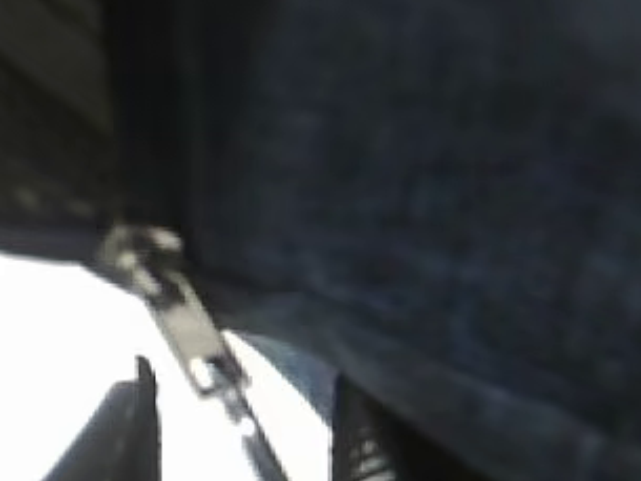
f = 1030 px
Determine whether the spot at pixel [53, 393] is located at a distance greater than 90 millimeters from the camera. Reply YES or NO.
YES
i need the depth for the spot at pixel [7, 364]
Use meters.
0.212 meters
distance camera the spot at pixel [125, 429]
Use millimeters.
100 millimeters
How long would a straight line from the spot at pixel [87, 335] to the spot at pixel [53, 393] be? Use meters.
0.013 meters
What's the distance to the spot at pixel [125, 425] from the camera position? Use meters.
0.101 meters
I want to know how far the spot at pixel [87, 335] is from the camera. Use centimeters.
20.8 centimeters
